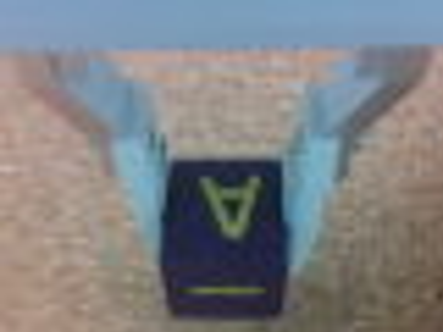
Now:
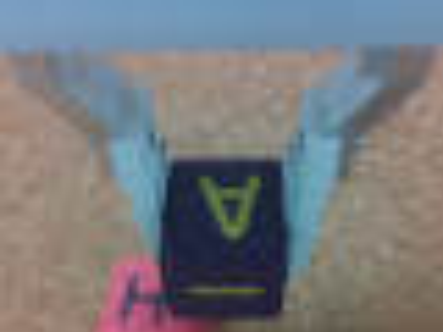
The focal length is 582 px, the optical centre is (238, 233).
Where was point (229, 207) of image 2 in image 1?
moved
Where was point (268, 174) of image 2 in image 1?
moved
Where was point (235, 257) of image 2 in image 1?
moved
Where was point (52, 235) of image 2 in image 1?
out of view
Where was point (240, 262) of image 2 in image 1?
moved
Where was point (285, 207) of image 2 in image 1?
moved
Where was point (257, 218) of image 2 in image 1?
moved
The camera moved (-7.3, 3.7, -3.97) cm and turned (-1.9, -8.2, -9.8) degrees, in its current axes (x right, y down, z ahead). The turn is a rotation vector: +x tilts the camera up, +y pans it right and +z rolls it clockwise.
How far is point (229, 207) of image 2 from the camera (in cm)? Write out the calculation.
In image 1: it moved, so can't triangulate
Depth by eye ≈ 16.7 cm
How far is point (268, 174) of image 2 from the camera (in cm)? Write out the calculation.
In image 1: it moved, so can't triangulate
Depth by eye ≈ 17.3 cm
